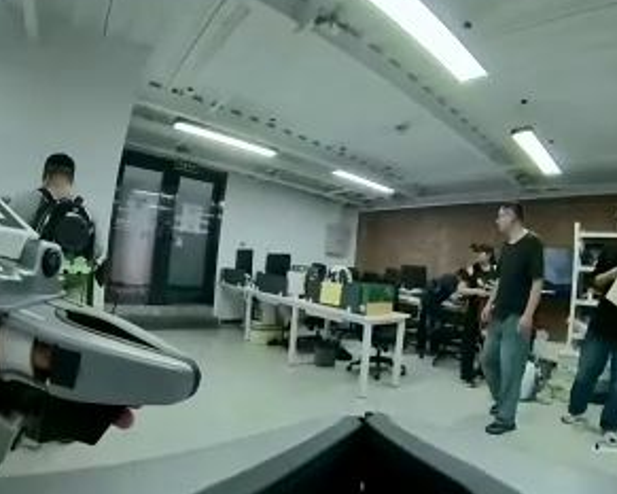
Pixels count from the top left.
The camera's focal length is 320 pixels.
**depth of the point at (465, 5)
[m]**
1.61

**depth of the point at (138, 312)
[m]**
4.81

**depth of the point at (278, 132)
[m]**
4.12

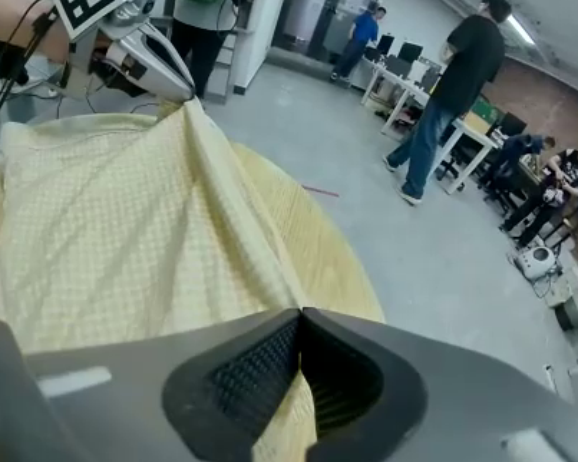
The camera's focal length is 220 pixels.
**depth of the point at (323, 108)
[m]**
2.67

**depth of the point at (478, 190)
[m]**
2.63

**depth of the point at (258, 35)
[m]**
1.90

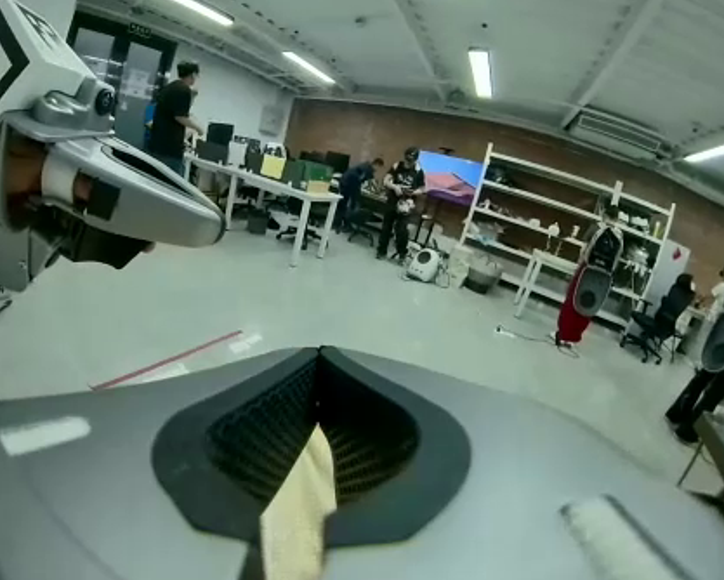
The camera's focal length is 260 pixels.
**depth of the point at (497, 143)
[m]**
3.77

**depth of the point at (209, 363)
[m]**
1.27

**depth of the point at (311, 65)
[m]**
2.99

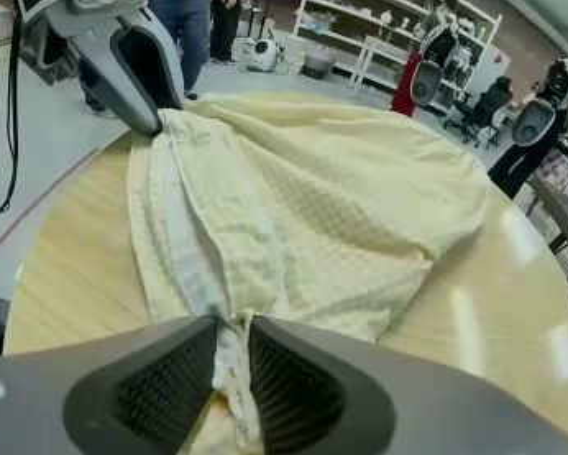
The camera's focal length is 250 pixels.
**depth of the point at (396, 174)
[m]**
0.23

**depth of the point at (54, 237)
[m]**
0.12

**depth of the point at (260, 9)
[m]**
3.14

